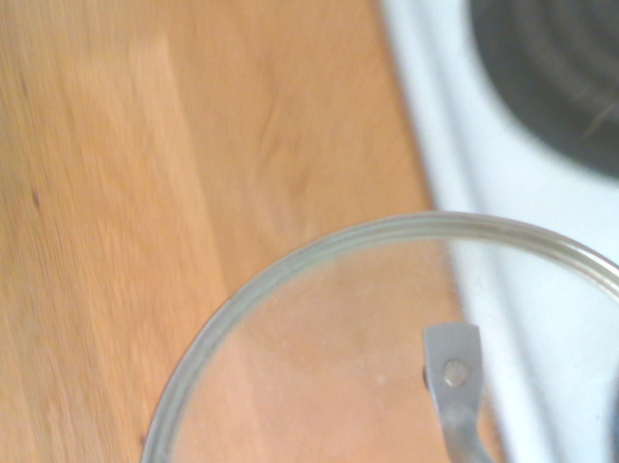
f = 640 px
Looking through the camera, pixel <21, 185> is about 0.314 m away.
Pixel <604, 210> is at a depth of 0.301 m.
In camera coordinates, pixel <388, 148> has a depth of 0.307 m.
A string stretched from pixel <27, 219> to pixel <492, 210> would measure 0.222 m.
The distance between the lens and pixel <116, 391> is 0.302 m.
As the crow flies, pixel <388, 148> to pixel <116, 391> is 0.171 m.
The estimated distance from pixel <60, 309> to pixel <21, 185> is 0.063 m.
